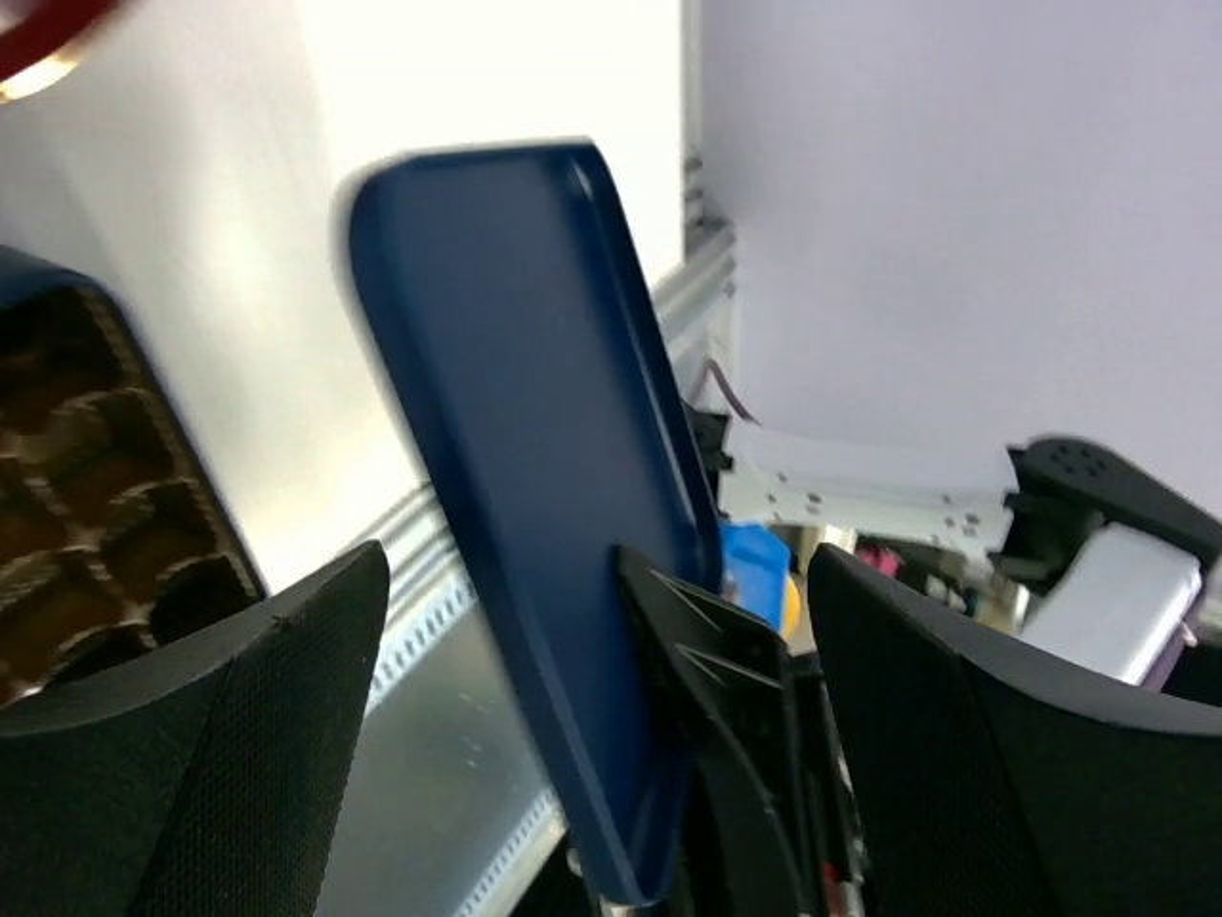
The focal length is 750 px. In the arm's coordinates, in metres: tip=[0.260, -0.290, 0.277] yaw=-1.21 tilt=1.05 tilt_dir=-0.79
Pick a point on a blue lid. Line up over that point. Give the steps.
Blue lid: pixel (503, 287)
Where the gripper would land: (29, 339)
Error right in the picture ≈ 0.051 m
Error up in the picture ≈ 0.032 m
Picture right, in the arm's axes = (cos(yaw), sin(yaw)) = (cos(-1.21), sin(-1.21)) = (0.353, -0.936)
Picture up, in the arm's axes = (-sin(yaw), cos(yaw)) = (0.936, 0.353)
Move = error right · picture right + error up · picture up = 0.051 · (0.353, -0.936) + 0.032 · (0.936, 0.353) = (0.048, -0.036) m
Goal = tip + move = (0.260, -0.290) + (0.048, -0.036) = (0.308, -0.326) m
Distance to move = √(0.048² + (-0.036)²) = 0.060 m
Already lined up (within 0.02 m)? 0.060 ≥ 0.02, so no
